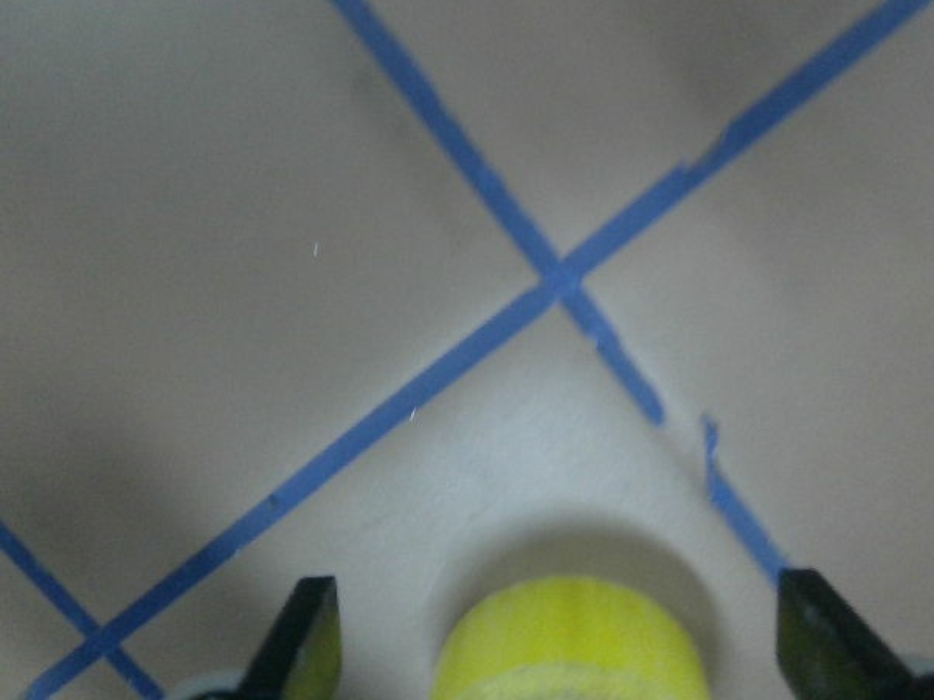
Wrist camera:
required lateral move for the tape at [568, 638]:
right
